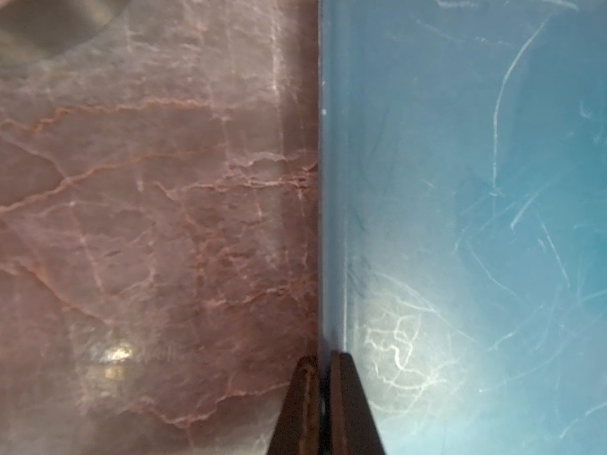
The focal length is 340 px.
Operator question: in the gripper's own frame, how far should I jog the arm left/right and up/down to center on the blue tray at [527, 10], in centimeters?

Right by 6 centimeters, up by 8 centimeters

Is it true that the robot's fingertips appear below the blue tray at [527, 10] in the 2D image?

Yes

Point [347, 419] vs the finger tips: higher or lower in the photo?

Lower

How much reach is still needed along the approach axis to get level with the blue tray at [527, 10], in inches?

2 inches

